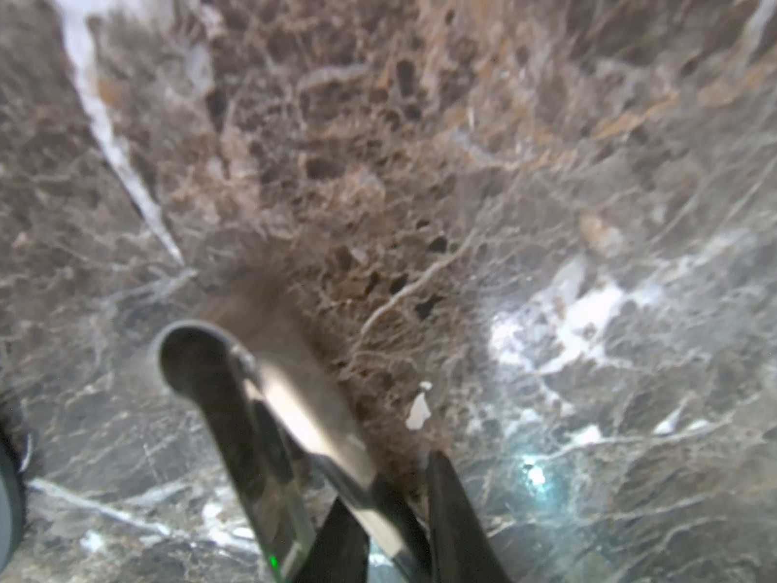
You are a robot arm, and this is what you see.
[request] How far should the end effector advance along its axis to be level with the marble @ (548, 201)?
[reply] Around 0.9 cm
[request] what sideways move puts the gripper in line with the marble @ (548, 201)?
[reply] 3.2 cm to the right
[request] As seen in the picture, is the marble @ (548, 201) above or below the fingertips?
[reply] Above
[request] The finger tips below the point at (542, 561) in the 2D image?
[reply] No
